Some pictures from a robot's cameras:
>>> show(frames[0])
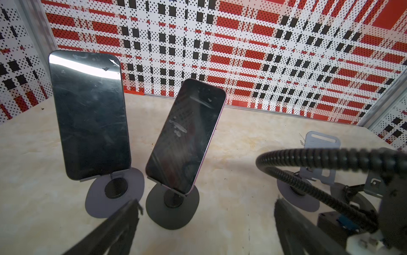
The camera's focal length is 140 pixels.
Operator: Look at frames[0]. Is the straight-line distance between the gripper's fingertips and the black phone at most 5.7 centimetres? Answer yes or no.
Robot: no
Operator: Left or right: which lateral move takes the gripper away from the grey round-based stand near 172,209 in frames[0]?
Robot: right
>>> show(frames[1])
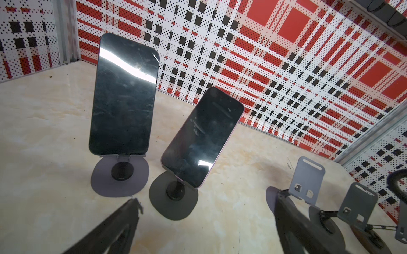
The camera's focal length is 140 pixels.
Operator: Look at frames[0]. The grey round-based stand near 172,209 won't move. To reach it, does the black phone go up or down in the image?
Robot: down
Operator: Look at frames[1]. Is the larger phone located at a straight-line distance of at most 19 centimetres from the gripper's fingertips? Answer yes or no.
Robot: yes
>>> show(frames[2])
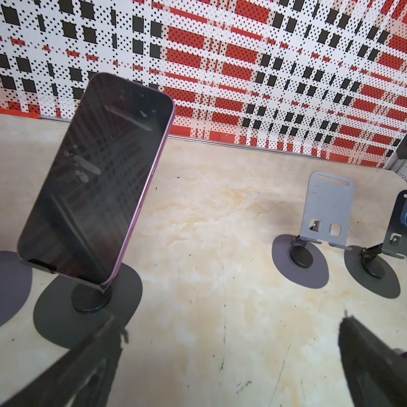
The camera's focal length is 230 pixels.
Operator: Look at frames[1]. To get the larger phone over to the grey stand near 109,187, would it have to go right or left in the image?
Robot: left
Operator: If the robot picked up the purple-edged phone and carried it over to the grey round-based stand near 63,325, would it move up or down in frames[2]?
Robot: down
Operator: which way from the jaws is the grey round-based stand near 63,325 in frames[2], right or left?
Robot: left
